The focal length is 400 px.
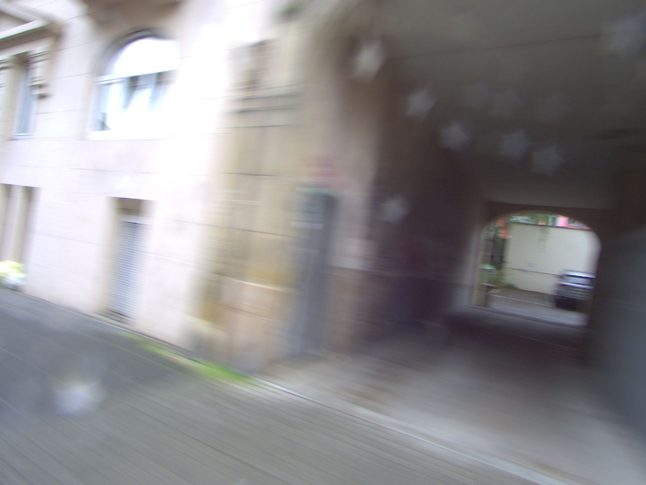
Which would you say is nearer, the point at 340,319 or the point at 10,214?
the point at 340,319

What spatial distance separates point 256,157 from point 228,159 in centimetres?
43

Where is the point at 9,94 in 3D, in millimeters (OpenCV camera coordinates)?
(-6556, -2961, 8289)

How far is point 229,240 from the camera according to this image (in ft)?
15.2

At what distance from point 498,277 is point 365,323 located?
20.7 m

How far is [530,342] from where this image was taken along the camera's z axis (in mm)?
8893

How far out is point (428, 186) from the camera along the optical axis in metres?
8.65

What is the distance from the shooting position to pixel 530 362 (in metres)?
6.96

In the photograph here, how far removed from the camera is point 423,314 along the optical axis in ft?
31.1

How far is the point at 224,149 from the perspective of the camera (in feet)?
15.8

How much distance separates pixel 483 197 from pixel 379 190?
9290 millimetres

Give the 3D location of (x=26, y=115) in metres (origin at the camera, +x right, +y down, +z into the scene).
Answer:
(-6.28, -2.58, 8.42)

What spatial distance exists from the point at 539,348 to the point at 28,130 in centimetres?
1142

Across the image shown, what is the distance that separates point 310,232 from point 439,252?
6056mm

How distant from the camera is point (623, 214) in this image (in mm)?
7732

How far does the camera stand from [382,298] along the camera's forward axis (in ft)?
22.9

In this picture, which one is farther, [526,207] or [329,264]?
[526,207]

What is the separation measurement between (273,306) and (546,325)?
1132 centimetres

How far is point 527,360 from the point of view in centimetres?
709

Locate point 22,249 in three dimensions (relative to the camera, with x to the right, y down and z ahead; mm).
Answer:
(-6074, 126, 7936)

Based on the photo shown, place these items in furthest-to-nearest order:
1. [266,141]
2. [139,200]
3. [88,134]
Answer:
1. [88,134]
2. [139,200]
3. [266,141]

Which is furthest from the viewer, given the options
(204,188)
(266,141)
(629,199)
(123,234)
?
(629,199)

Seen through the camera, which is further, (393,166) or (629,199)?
(629,199)
